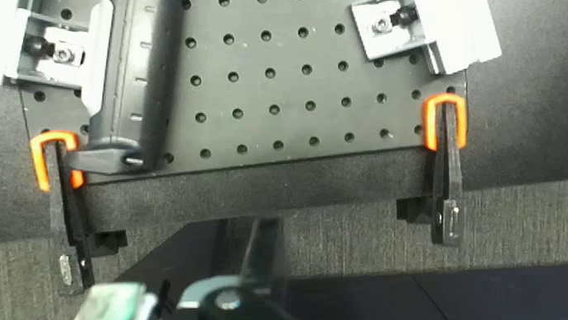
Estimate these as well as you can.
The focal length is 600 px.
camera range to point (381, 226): 132.5 centimetres
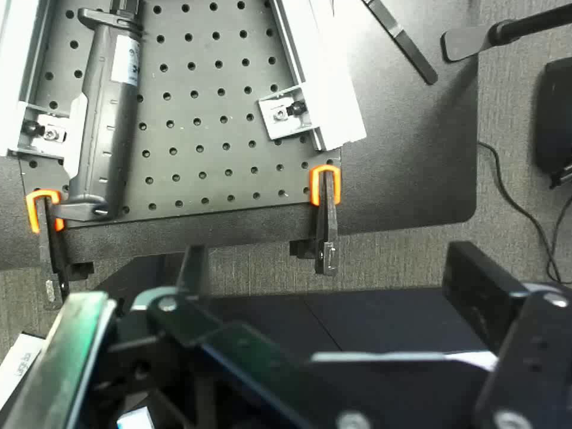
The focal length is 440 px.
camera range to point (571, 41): 135.7 centimetres
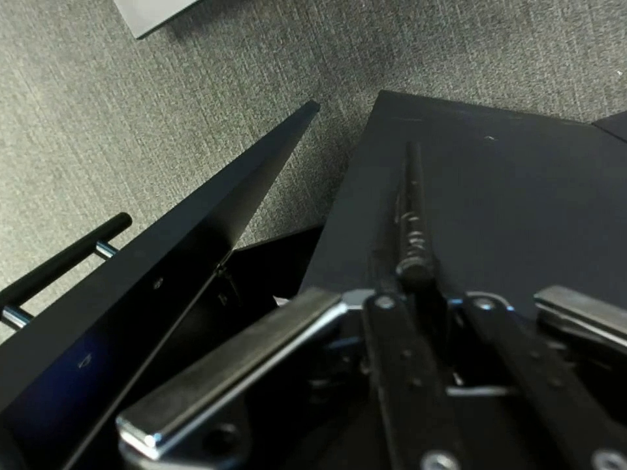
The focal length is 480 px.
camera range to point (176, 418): 8.7 centimetres
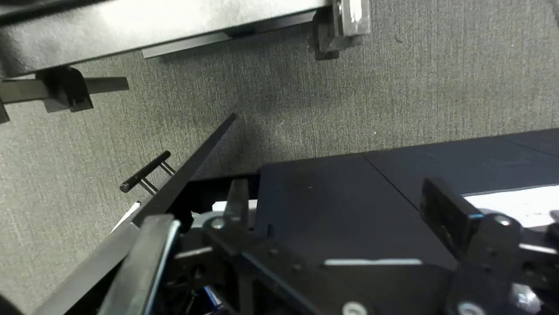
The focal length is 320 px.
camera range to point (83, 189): 116.1 centimetres
